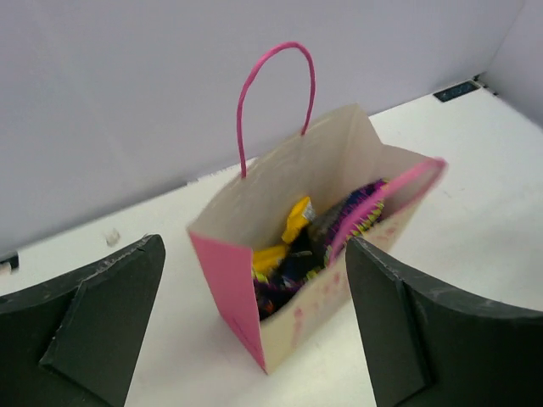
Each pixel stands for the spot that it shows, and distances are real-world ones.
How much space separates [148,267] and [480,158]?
676mm

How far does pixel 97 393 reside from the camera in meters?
0.094

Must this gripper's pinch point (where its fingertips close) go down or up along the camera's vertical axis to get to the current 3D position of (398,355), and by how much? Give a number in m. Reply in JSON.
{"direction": "down", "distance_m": 0.024}

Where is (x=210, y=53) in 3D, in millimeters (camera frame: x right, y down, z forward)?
(-75, -211, 458)

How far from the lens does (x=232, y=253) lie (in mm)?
234

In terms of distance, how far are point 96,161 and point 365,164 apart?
0.401 meters

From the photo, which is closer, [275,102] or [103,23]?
[103,23]

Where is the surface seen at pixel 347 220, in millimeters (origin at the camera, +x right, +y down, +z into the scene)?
(80, 13, 324)

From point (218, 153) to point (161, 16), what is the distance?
253 mm

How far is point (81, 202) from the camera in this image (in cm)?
55.6

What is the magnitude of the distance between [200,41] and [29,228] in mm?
412

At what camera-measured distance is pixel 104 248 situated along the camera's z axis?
0.547 meters

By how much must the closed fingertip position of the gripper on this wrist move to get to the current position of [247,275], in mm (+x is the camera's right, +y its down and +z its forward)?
(-7, 31, 82)

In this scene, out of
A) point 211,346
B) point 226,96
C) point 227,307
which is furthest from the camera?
point 226,96

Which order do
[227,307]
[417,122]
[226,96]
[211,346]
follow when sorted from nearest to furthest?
[227,307] < [211,346] < [226,96] < [417,122]

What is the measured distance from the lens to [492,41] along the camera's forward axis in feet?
2.277

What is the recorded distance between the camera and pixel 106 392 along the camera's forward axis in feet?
0.327

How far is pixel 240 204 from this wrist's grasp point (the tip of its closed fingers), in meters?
0.162

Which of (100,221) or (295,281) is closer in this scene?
(295,281)

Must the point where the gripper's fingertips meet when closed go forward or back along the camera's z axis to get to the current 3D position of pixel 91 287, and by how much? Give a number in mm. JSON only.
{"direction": "back", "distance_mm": 59}

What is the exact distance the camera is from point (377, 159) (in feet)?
1.060

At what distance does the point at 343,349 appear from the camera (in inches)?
17.53

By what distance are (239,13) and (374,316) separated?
439mm

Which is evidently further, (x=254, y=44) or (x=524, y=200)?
(x=524, y=200)

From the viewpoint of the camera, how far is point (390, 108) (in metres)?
0.713

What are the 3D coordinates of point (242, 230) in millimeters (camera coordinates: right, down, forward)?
(-23, 24, 340)

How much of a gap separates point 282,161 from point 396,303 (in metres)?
0.237
